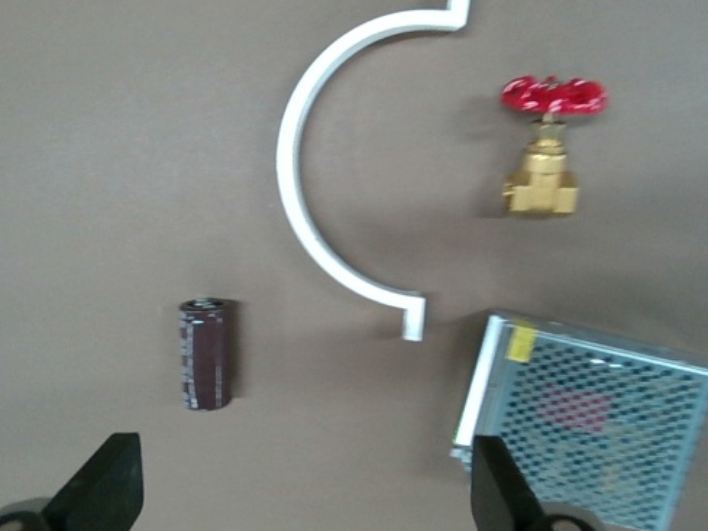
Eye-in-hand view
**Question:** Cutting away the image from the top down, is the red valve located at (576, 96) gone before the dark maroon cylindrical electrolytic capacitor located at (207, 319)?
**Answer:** yes

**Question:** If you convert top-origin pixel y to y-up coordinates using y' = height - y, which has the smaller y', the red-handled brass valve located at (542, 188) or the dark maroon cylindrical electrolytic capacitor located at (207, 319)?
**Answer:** the dark maroon cylindrical electrolytic capacitor

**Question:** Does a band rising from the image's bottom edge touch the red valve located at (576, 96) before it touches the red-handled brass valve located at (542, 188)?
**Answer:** no

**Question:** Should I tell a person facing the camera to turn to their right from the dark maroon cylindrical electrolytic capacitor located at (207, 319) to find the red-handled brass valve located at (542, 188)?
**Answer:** no

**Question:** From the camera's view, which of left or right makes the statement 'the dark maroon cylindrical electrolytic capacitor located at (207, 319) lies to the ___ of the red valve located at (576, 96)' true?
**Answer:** left

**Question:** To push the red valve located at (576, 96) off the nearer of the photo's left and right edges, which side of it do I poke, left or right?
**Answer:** left

